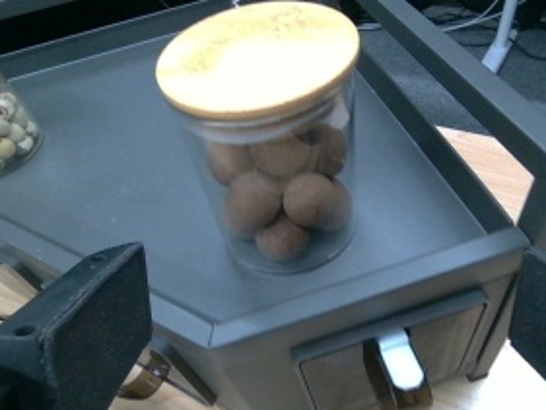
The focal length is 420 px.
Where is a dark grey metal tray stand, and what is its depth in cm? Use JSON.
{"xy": [263, 337], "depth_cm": 15.8}
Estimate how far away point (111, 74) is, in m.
0.338
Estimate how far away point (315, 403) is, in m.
0.216
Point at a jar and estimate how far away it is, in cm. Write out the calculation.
Position in the image: (255, 68)
Edge pixels: (187, 137), (350, 137)
Apparent size = 350 − 187 = 163 px
Physical size ≈ 5.7 cm
Distance = focal length × physical size / apparent size = 420 × 5.7 / 163 = 14.7 cm
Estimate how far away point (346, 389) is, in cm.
21.3
